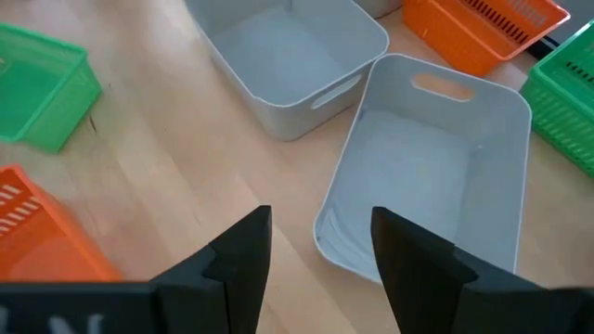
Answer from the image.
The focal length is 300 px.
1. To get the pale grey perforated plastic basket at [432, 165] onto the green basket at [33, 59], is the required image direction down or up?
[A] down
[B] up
[B] up
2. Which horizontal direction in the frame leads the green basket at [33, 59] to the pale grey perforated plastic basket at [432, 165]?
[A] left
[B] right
[B] right
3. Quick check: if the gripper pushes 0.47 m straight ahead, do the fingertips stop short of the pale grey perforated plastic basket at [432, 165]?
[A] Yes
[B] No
[B] No
